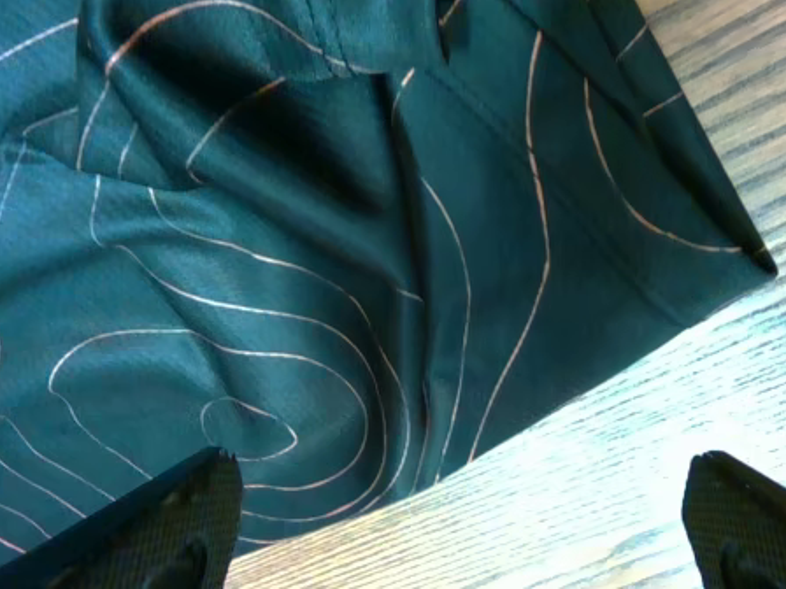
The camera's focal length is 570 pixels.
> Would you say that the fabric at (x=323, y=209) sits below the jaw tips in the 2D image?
no
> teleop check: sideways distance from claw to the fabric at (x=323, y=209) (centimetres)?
left by 2.8 centimetres
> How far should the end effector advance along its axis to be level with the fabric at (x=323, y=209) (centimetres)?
3.9 centimetres
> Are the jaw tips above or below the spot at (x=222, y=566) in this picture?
above
